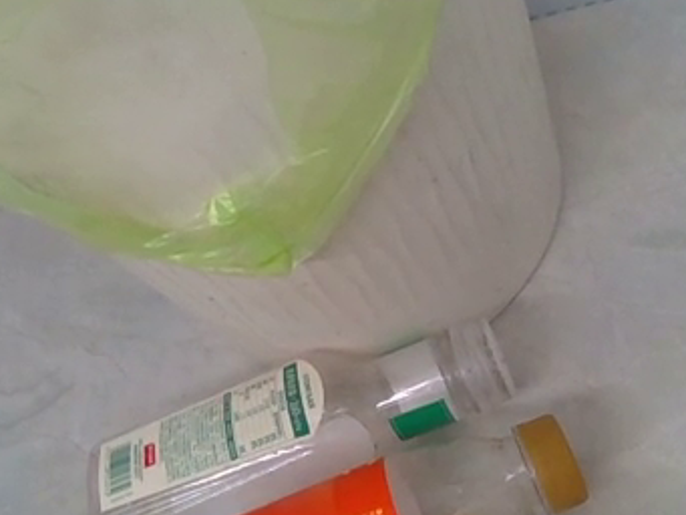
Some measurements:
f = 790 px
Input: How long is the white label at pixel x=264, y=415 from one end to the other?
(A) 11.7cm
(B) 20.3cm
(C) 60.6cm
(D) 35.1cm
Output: A
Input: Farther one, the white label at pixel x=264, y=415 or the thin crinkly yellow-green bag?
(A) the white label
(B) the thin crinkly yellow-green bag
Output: A
